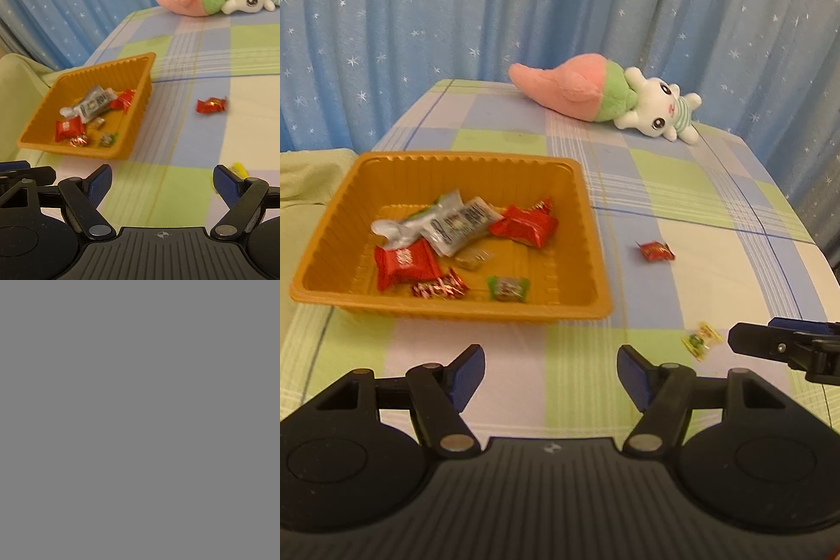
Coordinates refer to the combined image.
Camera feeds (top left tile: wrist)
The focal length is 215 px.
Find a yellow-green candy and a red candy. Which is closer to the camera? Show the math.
Yellow-green candy: pixel (241, 169), depth: about 25.0 cm
Red candy: pixel (211, 105), depth: about 31.5 cm
Depths: 25.0 < 31.5
Closer: yellow-green candy
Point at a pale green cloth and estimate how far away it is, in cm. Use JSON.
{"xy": [5, 79], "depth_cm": 103.0}
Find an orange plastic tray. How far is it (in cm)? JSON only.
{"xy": [119, 63], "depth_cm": 41.0}
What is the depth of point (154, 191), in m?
0.280
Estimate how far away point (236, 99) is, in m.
0.327
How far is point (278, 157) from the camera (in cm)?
24.1
